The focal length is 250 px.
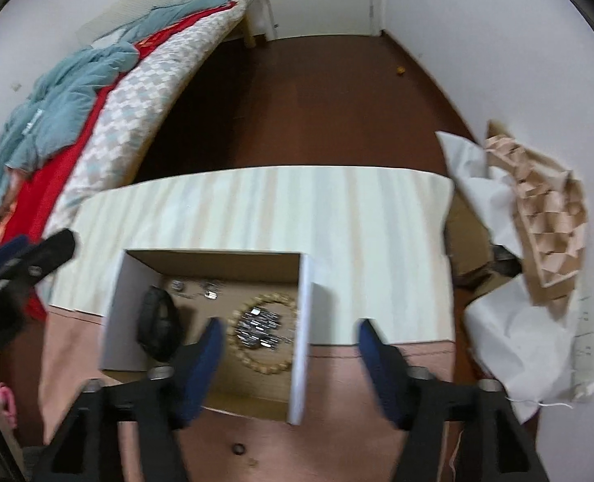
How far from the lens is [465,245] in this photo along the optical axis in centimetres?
54.4

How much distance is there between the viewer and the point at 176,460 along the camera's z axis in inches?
1.49

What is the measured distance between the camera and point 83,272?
0.279 m

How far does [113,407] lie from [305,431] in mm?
183

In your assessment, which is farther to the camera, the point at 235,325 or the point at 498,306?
the point at 498,306

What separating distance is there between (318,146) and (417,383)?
958 millimetres

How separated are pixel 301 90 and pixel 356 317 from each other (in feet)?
4.109

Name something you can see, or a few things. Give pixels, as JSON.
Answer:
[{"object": "small dark ring", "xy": [238, 449]}, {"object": "bead bracelet", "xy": [263, 368]}]

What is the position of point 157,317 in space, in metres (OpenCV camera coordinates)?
(-0.124, 0.066, 0.192)

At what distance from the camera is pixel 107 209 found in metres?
0.326

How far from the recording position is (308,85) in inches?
45.49

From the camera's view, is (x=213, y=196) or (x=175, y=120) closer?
(x=213, y=196)

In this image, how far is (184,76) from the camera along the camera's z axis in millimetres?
623

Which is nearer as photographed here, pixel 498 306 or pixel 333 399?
pixel 333 399

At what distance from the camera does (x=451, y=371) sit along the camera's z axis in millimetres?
185

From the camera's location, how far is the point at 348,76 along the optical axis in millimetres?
1173

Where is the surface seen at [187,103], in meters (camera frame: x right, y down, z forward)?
(-0.633, -0.821, 1.231)

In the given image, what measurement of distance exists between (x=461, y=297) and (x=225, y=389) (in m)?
0.684
